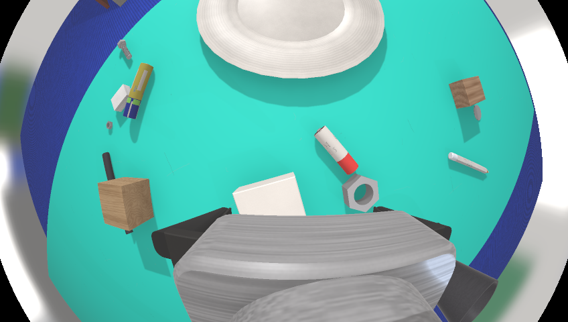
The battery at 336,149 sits 0.163 m from the camera.
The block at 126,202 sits 0.136 m from the camera.
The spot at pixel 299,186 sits 0.180 m from the camera.
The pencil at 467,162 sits 0.171 m from the camera.
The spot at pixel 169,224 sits 0.182 m from the camera.
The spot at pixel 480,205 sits 0.187 m from the camera.
